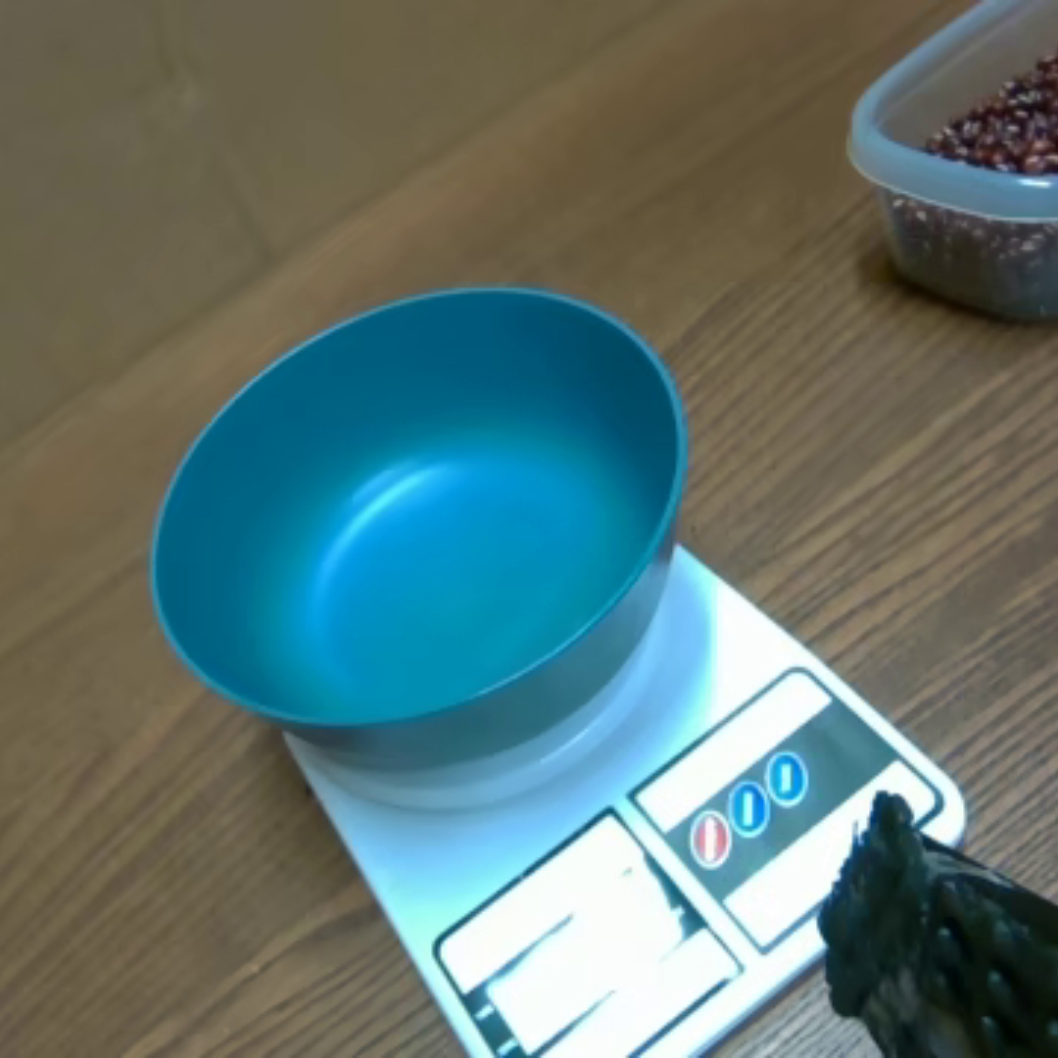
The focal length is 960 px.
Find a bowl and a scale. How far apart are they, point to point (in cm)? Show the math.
Bowl: pixel (415, 539), depth ≈ 35.6 cm
Scale: pixel (598, 868), depth ≈ 27.8 cm
Difference across the image ≈ 10.9 cm
Depth difference = 35.6 − 27.8 = 7.8 cm
Distance = √(difference across the image² + depth difference²) = √(10.9² + 7.8²) = 13.4 cm
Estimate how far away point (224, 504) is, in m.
0.335
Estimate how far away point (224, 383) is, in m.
0.540
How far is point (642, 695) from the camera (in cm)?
30.2
